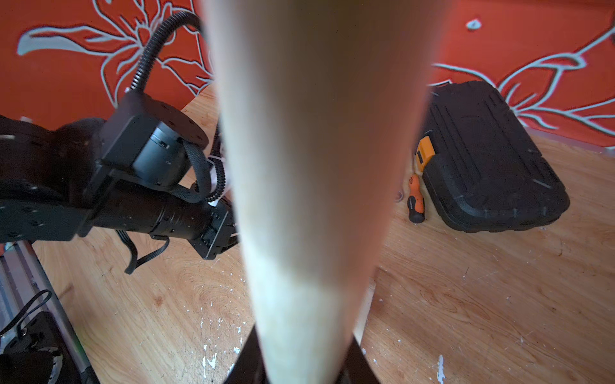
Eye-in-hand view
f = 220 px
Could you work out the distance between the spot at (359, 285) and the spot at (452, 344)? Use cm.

32.3 cm

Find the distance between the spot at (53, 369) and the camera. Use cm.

32.2 cm

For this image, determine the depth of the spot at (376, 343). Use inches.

11.2 in

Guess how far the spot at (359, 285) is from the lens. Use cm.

5.6 cm

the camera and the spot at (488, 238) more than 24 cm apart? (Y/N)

Y

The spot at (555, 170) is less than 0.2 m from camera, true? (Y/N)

N

